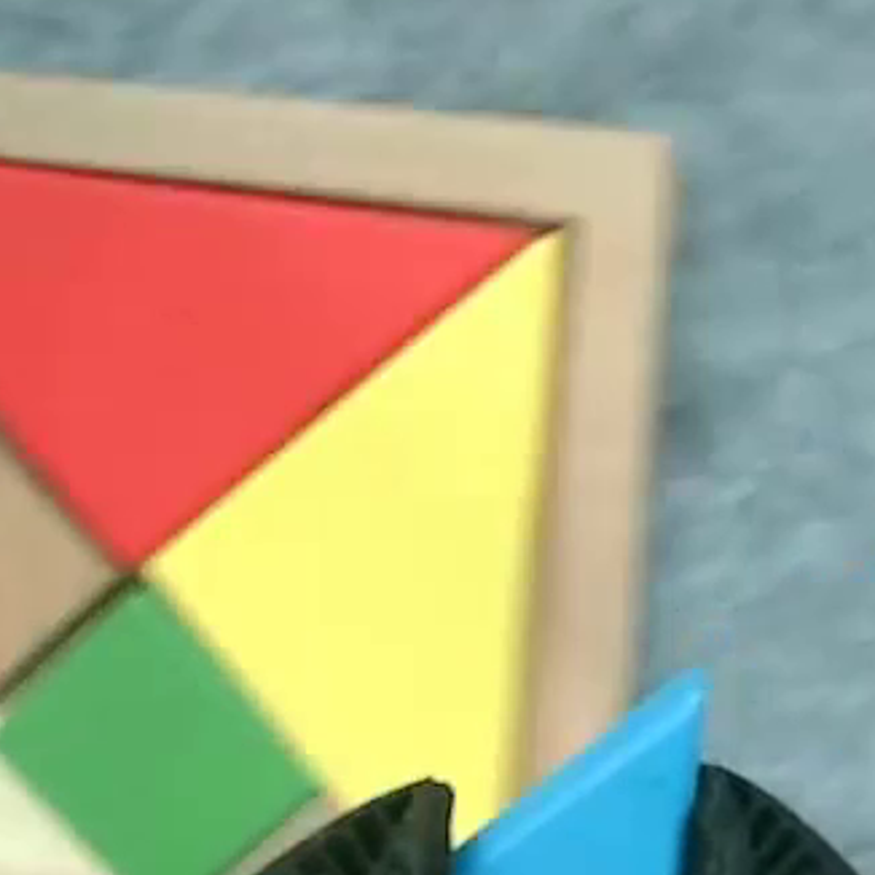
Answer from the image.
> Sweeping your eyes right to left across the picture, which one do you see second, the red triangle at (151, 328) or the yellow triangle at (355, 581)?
the red triangle
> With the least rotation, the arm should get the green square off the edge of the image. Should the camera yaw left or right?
right
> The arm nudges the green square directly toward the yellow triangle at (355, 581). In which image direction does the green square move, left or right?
right
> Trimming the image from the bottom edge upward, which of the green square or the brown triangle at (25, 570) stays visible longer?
the brown triangle
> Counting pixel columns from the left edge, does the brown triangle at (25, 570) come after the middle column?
no
